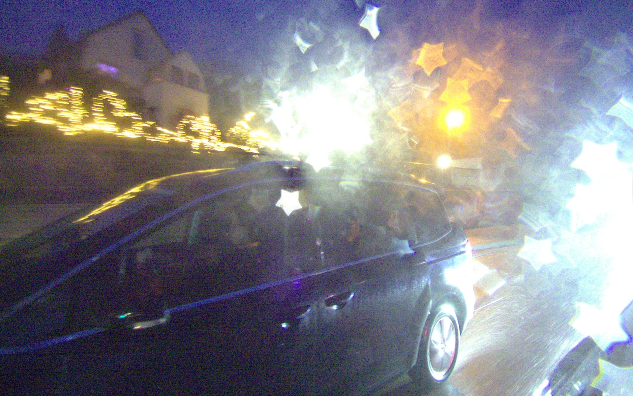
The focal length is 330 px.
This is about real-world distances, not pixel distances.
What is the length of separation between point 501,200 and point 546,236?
5.53m

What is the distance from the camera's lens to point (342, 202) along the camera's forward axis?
233 centimetres

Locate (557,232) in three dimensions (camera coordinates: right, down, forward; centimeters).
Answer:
(963, 146, 1287)

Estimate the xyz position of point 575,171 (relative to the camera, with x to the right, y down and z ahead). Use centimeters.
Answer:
(2908, -243, 3612)

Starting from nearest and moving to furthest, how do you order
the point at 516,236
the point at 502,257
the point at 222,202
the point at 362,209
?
the point at 222,202 < the point at 362,209 < the point at 502,257 < the point at 516,236

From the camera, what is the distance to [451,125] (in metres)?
15.1

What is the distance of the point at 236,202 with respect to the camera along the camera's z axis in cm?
161

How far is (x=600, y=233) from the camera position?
44.8ft

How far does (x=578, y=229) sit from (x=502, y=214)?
323 centimetres

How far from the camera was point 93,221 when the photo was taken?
7.70 feet

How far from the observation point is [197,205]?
58.7 inches

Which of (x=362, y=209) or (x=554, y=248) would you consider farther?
(x=554, y=248)

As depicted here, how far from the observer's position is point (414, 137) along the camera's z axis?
6345cm

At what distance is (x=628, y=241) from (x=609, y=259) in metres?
4.67

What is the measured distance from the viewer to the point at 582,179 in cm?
3577

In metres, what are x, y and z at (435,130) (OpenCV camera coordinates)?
(29.58, -14.65, 78.49)

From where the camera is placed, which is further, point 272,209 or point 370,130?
point 370,130

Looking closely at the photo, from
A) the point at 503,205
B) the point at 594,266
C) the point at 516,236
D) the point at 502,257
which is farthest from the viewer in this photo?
the point at 503,205

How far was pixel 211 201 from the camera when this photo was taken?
61.4 inches

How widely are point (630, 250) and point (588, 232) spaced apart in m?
5.21

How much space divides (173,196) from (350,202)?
1.09 m

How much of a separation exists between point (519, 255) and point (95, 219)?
9329mm

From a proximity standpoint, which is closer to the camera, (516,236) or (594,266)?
(594,266)
